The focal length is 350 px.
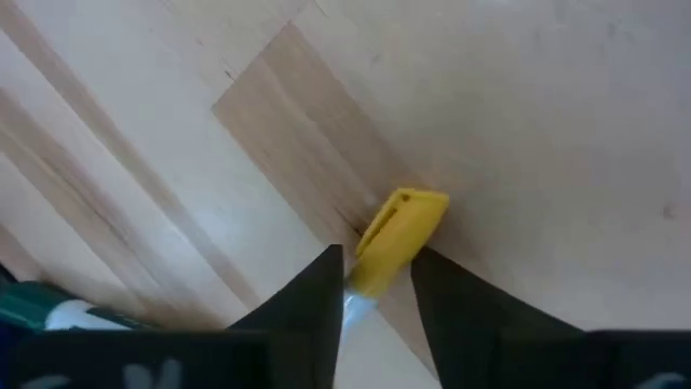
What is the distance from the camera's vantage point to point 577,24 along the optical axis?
0.074 metres

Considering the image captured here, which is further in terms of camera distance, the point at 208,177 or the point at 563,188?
the point at 208,177

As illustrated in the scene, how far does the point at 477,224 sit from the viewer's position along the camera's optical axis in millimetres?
92

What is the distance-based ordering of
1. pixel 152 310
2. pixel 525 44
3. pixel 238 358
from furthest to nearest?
pixel 152 310
pixel 525 44
pixel 238 358

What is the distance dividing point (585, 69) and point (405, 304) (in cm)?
7.4

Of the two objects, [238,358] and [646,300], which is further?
[646,300]

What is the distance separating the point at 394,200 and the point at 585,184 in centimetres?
4.6

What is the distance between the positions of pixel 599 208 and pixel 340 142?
0.216 feet

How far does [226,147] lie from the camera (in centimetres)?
10.1

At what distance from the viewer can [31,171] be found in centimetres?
12.0

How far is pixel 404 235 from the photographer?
0.292 ft

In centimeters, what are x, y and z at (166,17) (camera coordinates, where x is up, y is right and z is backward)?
(4.8, -4.8, -9.3)

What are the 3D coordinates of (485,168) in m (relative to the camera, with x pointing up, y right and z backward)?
(0.007, 0.035, -0.087)

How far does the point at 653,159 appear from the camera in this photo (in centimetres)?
7.8

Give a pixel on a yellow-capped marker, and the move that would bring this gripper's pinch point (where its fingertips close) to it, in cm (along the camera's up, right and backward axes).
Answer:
(398, 226), offset (1.1, 0.3, 2.0)

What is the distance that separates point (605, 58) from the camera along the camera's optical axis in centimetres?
7.4

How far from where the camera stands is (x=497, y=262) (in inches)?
3.70

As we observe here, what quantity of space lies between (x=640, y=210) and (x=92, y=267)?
17.2 cm
